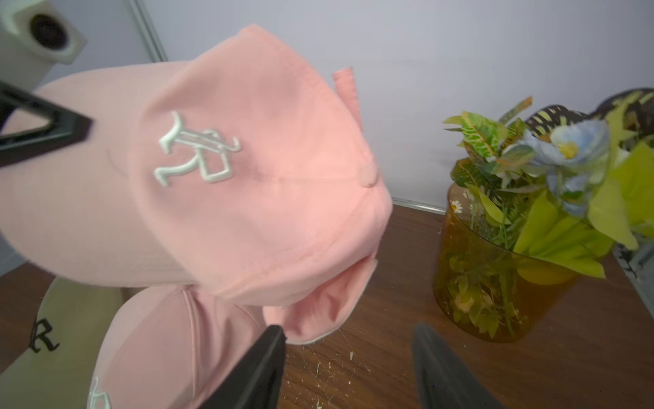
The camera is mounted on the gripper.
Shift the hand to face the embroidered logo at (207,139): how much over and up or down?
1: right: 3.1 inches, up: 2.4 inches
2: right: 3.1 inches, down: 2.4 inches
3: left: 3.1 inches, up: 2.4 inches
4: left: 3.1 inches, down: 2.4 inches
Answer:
3
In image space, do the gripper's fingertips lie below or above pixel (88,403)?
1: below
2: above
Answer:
2
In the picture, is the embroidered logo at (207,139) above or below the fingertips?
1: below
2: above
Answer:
2
